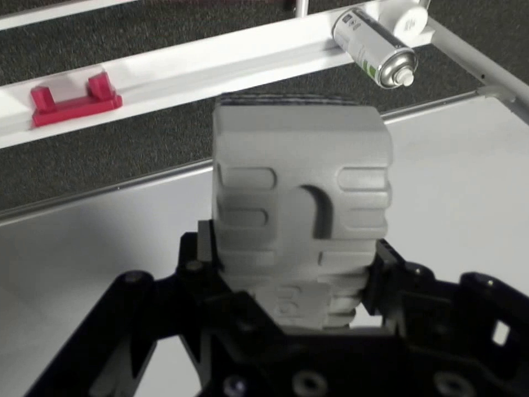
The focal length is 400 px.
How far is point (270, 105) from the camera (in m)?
0.135
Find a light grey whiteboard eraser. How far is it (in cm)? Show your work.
Position in the image: (300, 145)
Edges: (212, 210), (385, 213)
Size in the image = sqrt((385 - 212)**2 + (213 - 210)**2) = 173 px
Real size ~ 5.6 cm
Distance = focal length * real size / size in the image = 400 * 5.6 / 173 = 12.9 cm
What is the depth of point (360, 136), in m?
0.123
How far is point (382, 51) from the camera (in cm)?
61.8
